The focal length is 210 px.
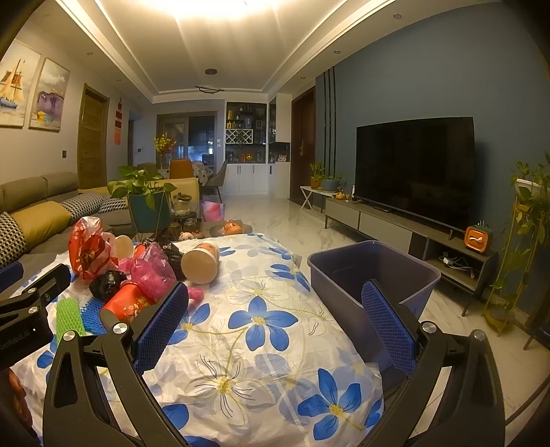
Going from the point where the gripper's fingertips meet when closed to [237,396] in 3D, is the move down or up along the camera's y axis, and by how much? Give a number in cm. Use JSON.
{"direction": "down", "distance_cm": 14.9}

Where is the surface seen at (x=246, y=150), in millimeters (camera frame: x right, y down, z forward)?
(-656, -1792, 4797)

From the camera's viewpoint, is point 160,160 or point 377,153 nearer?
point 377,153

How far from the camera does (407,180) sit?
1525mm

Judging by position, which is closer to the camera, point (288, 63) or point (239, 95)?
point (288, 63)

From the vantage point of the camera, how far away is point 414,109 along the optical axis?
141.2cm

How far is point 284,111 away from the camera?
416.8 centimetres

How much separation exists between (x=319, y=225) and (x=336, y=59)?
2.432 meters

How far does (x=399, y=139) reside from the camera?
1523mm

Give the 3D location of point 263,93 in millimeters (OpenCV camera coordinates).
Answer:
(-277, -3193, 4390)

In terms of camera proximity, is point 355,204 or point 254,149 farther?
point 254,149

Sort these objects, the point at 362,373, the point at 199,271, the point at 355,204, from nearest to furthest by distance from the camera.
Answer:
the point at 362,373 < the point at 199,271 < the point at 355,204

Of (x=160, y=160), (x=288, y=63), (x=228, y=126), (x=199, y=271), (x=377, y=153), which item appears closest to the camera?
(x=199, y=271)

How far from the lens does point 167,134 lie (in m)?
4.250

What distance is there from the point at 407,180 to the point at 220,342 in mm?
1836

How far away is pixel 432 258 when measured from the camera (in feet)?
3.853

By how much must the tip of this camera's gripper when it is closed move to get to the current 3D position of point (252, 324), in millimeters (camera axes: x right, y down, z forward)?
(-32, 104, 152)

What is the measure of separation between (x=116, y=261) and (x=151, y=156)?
4843 millimetres

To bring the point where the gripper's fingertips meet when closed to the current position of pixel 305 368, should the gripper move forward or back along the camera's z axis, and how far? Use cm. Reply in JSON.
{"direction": "forward", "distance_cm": 9.7}

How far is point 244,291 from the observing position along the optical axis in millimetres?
354

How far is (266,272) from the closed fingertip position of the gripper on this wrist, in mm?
309

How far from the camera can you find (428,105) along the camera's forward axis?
1.243 meters

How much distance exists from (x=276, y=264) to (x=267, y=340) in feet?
0.772

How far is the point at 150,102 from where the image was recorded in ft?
11.889

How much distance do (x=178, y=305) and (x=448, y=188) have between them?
168.8 centimetres

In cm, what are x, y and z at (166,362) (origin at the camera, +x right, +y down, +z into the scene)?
(-13.9, 17.6, 20.7)

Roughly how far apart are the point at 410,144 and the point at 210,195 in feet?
11.074
